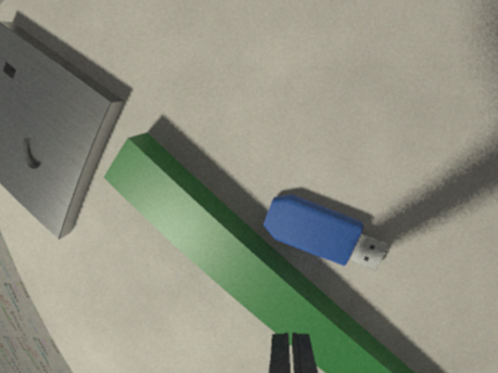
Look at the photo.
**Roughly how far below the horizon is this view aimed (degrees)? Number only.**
68

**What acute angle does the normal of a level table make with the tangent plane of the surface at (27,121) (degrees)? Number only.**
90

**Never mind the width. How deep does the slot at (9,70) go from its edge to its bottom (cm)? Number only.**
0.6

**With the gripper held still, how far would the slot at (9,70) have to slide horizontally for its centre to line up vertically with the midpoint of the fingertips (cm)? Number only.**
17.2

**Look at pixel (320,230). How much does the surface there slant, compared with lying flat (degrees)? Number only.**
0

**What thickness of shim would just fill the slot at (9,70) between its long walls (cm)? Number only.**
0.6

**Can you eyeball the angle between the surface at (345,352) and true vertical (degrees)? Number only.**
90

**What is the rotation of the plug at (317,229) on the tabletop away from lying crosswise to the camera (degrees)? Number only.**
17

